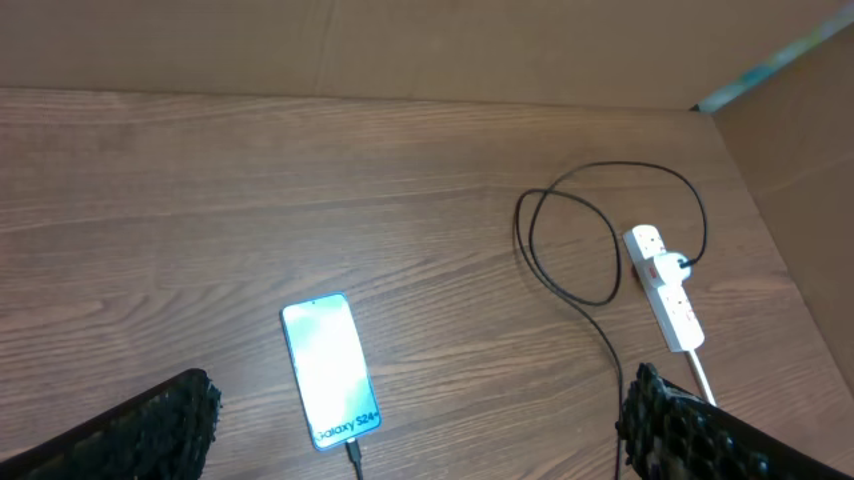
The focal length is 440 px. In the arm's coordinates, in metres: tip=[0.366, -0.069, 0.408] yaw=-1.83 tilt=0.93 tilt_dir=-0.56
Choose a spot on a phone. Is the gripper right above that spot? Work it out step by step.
Phone: pixel (330, 368)
Where the gripper would land: (277, 421)
Offset right in the picture ≈ 0.047 m
Offset up in the picture ≈ 0.055 m
Picture right, in the arm's axes = (cos(yaw), sin(yaw)) = (cos(-1.83), sin(-1.83)) = (-0.256, -0.967)
Picture up, in the arm's axes = (-sin(yaw), cos(yaw)) = (0.967, -0.256)
Move = offset right × picture right + offset up × picture up = 0.047 × (-0.256, -0.967) + 0.055 × (0.967, -0.256) = (0.041, -0.060) m
New position = tip + move = (0.366, -0.069) + (0.041, -0.060) = (0.407, -0.129) m
Distance to move = √(0.041² + (-0.060)²) = 0.073 m
Lined up (within 0.02 m)? 0.073 ≥ 0.02, so no
